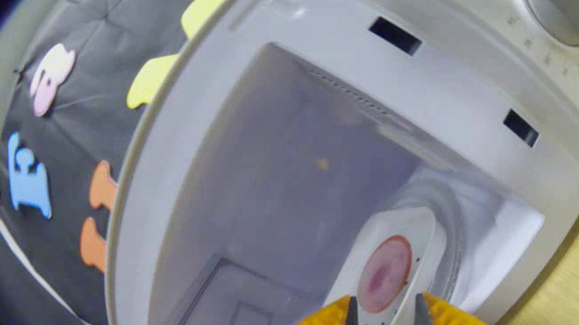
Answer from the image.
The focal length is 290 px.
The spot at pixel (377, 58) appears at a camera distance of 11 centimeters.
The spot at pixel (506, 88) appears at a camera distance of 10 centimeters.
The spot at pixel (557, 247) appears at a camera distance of 11 centimeters.
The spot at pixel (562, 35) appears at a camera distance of 6 centimeters.
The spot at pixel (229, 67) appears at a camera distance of 12 centimeters.
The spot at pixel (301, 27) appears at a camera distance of 11 centimeters.
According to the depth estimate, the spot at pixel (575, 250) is 10 centimeters from the camera.
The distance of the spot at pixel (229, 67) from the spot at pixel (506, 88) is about 13 centimeters.
